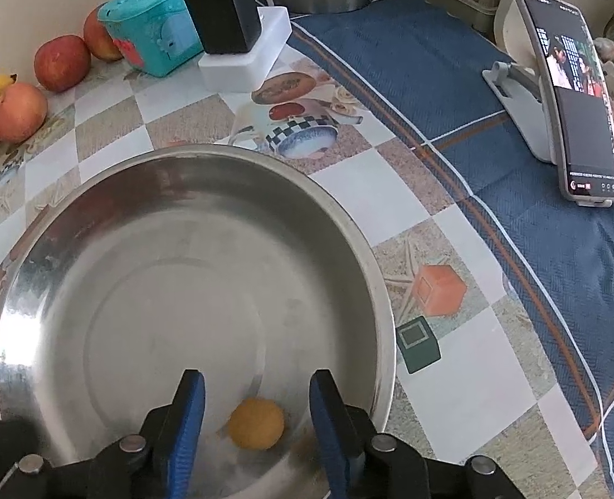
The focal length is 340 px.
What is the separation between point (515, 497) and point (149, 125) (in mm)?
311

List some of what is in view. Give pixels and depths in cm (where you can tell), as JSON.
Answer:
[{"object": "phone", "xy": [582, 116]}, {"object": "brown fruit", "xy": [256, 423], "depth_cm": 13.5}]

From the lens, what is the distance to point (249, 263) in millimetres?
189

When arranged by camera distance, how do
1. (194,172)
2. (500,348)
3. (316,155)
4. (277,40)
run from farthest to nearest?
(277,40) > (316,155) > (194,172) > (500,348)

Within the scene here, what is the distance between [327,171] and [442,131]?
0.097m

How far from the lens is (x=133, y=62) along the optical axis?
10.92 inches

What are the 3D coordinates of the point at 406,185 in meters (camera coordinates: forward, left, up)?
(0.207, -0.063, 0.041)

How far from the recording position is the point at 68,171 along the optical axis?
0.784 feet

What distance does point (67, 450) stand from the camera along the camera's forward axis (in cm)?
14.0

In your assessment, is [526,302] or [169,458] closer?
[169,458]

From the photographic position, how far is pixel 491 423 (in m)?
0.144

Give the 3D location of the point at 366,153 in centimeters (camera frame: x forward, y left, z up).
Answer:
(22.0, -4.0, 6.4)

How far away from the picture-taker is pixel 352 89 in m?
0.252

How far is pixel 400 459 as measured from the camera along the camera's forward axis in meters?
0.068

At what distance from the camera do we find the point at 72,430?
0.148m

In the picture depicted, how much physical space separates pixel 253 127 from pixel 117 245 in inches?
5.01

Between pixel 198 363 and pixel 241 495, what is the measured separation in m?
0.074

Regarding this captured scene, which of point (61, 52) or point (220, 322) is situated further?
point (61, 52)
